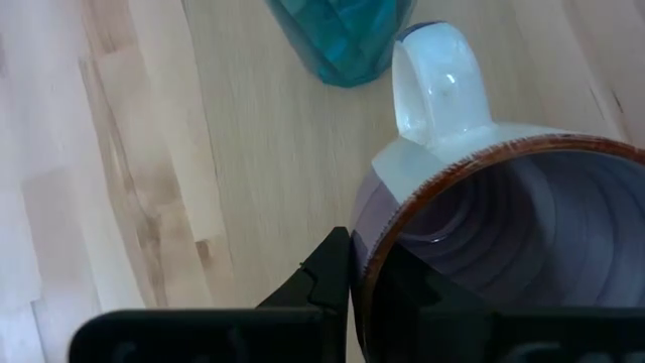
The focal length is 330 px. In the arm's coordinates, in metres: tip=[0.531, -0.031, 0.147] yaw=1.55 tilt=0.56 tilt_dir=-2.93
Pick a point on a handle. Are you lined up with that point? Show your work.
Handle: pixel (438, 82)
Going straight down, the gripper lands at: (366, 244)
Error right in the image ≈ 0.025 m
Error up in the image ≈ 0.044 m
Image right, in the arm's axes = (cos(yaw), sin(yaw)) = (cos(1.55), sin(1.55)) = (0.021, 1.000)
Image up, in the arm's axes = (-sin(yaw), cos(yaw)) = (-1.000, 0.021)
Move = error right · image right + error up · image up = 0.025 · (0.021, 1.000) + 0.044 · (-1.000, 0.021) = (-0.043, 0.026) m
Goal = tip + move = (0.531, -0.031) + (-0.043, 0.026) = (0.488, -0.005) m
Distance to move = √((-0.043)² + 0.026²) = 0.050 m
Lined up (within 0.02 m)? 0.050 ≥ 0.02, so no
